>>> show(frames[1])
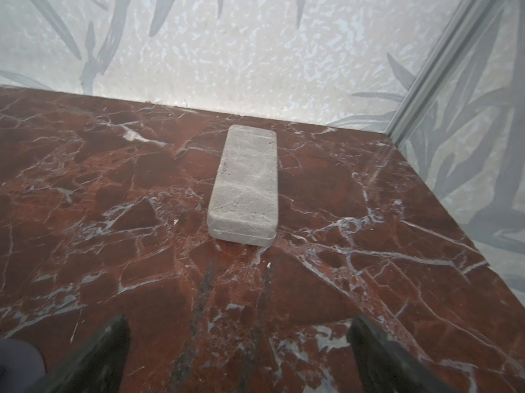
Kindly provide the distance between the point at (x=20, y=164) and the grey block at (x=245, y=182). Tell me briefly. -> Looks like 10.4 inches.
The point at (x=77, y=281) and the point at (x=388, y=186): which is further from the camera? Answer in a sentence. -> That's the point at (x=388, y=186).
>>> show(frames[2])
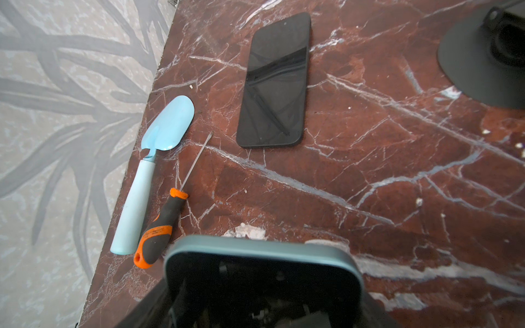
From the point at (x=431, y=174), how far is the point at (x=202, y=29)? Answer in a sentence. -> It comes to 13.8 inches.
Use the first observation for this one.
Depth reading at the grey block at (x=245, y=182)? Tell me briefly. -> Somewhere near 9.0 inches.
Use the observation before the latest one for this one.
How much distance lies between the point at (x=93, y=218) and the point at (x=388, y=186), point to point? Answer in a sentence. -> My estimate is 14.5 inches.
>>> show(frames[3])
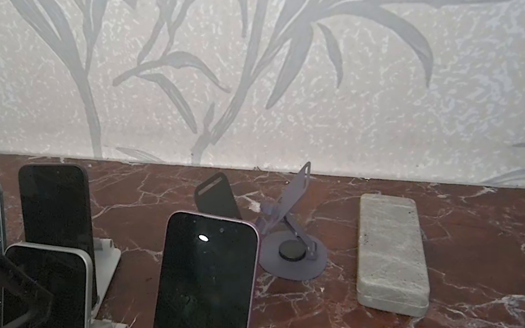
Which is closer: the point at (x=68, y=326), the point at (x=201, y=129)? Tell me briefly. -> Going with the point at (x=68, y=326).
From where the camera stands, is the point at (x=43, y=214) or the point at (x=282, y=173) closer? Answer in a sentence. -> The point at (x=43, y=214) is the nearer one.
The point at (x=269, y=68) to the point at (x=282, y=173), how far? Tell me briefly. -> About 6.3 inches.
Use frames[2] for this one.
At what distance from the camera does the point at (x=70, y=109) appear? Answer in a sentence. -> I'd say 11.3 inches.
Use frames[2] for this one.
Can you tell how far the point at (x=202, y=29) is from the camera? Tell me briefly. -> Depth: 12.0 inches.
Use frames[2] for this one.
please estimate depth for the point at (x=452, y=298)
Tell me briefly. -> 4.1 inches from the camera.
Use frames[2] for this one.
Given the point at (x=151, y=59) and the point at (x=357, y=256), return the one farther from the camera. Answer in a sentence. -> That's the point at (x=151, y=59).
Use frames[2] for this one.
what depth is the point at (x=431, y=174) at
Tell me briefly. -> Depth: 4.9 inches.
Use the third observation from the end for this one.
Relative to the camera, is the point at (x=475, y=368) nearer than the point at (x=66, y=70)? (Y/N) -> Y
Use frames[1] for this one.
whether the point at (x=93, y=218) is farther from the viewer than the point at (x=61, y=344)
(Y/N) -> Y
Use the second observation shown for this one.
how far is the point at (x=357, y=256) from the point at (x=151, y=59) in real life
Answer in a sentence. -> My estimate is 19.5 inches.
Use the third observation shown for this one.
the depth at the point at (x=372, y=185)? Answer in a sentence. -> It's roughly 24.6 inches from the lens.
